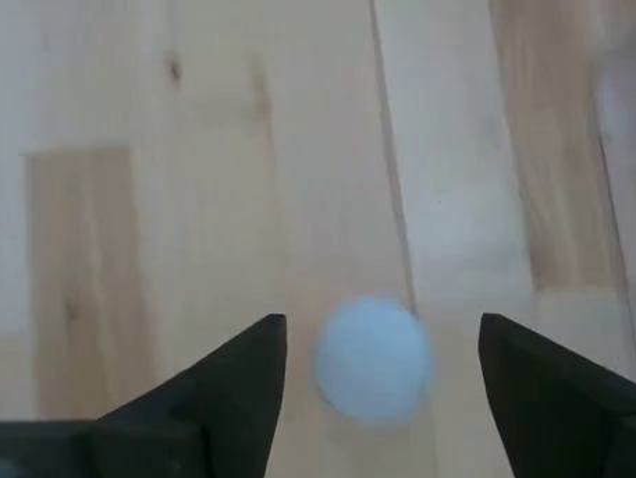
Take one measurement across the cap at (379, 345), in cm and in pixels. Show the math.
Physical size ~ 2.7 cm
Edge pixels: (347, 415), (399, 304)
Size in the image = sqrt((399 - 347)**2 + (415 - 304)**2) = 123 px
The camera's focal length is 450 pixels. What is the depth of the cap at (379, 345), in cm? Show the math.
Distance = focal length * physical size / size in the image = 450 * 2.7 / 123 = 9.9 cm
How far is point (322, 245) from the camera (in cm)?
16.4
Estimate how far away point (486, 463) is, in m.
0.158
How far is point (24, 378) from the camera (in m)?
0.156
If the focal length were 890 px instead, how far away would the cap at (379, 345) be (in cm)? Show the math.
Distance = focal length * physical size / size in the image = 890 * 2.7 / 123 = 19.5 cm
